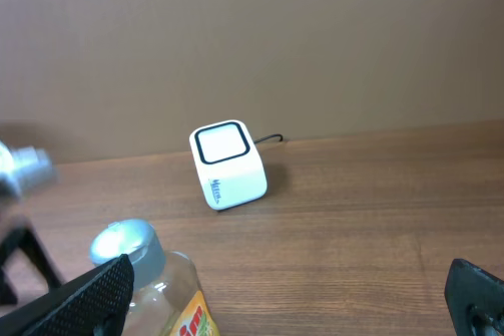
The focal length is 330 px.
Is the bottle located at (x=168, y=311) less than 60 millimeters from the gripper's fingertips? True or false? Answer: False.
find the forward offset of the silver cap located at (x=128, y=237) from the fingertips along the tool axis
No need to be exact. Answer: 56 millimeters.
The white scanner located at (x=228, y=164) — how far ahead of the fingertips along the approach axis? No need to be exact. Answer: 332 millimeters.
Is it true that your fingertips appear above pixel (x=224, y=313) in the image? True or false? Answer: True.
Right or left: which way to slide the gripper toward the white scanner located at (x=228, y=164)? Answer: Left.
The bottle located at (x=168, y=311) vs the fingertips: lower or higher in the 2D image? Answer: Lower.
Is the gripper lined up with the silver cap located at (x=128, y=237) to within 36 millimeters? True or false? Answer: False.
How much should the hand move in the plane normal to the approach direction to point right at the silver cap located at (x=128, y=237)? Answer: Left 80 millimeters and down 32 millimeters.
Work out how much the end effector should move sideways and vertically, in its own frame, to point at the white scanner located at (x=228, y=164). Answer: Left 86 millimeters and down 129 millimeters.
